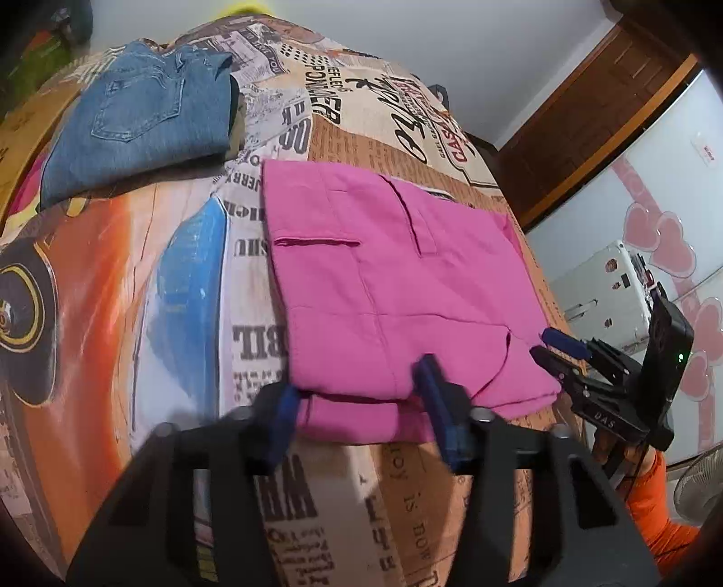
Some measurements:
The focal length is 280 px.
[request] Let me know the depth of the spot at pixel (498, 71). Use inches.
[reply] 50.7 in.
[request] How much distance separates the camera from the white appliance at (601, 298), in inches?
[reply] 26.7 in.
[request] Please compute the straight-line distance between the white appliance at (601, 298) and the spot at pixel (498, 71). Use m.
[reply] 1.658 m.
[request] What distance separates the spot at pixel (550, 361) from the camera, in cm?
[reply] 18.9 cm.
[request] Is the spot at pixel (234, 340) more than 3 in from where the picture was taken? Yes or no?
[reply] Yes.
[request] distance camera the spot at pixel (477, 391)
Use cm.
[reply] 13.1 cm.
